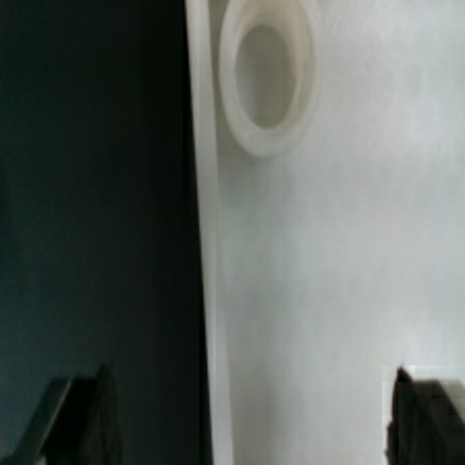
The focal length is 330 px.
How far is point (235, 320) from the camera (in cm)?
13.2
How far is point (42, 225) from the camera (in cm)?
13.0
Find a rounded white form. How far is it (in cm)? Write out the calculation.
Location: (293, 25)
Endpoints: (221, 78), (314, 78)
Size in pixels = 314 − 221 = 93 px
True size ≈ 3.0 cm
Depth = focal length × true size / size in pixels = 330 × 3.0 / 93 = 10.6 cm
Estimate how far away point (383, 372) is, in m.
0.137
